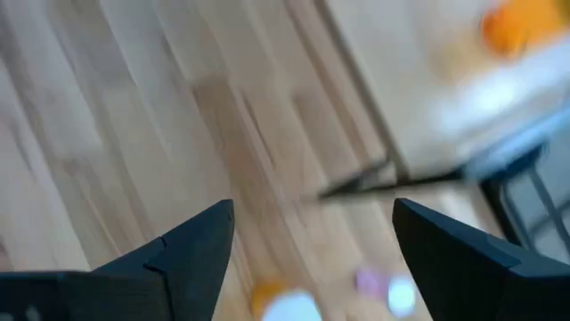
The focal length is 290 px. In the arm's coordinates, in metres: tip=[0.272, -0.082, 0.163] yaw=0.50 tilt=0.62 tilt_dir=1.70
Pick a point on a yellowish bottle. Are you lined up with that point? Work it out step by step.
Yellowish bottle: at (525, 23)
Spot straight below the gripper: (253, 218)
Offset right in the image ~ 0.150 m
Offset up in the image ~ 0.121 m
Image right, in the arm's axes = (cos(yaw), sin(yaw)) = (cos(0.50), sin(0.50)) = (0.878, 0.479)
Image up, in the arm's axes = (-sin(yaw), cos(yaw)) = (-0.479, 0.878)
Move = offset right * image right + offset up * image up = 0.150 * (0.878, 0.479) + 0.121 * (-0.479, 0.878) = (0.074, 0.178) m
New position = tip + move = (0.272, -0.082) + (0.074, 0.178) = (0.346, 0.096) m
Length of the move = sqrt(0.074**2 + 0.178**2) = 0.193 m
Lined up (within 0.02 m)? 0.193 >= 0.02, so no
